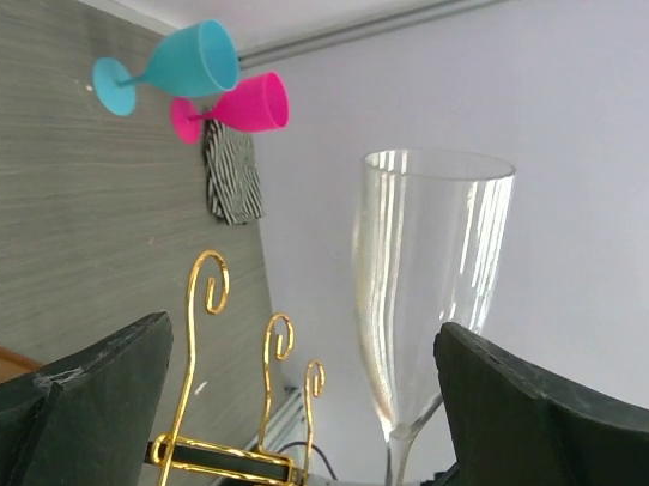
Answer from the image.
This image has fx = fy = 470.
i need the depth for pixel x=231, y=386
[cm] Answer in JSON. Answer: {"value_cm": 81.2}
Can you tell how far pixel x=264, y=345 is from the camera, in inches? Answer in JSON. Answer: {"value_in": 36.6}
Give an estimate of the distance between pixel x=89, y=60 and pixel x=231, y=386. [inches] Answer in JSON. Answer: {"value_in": 21.6}
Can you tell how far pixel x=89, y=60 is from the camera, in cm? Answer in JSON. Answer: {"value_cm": 57.9}
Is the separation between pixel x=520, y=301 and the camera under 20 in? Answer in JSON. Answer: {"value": false}
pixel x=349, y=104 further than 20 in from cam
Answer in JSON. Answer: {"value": true}
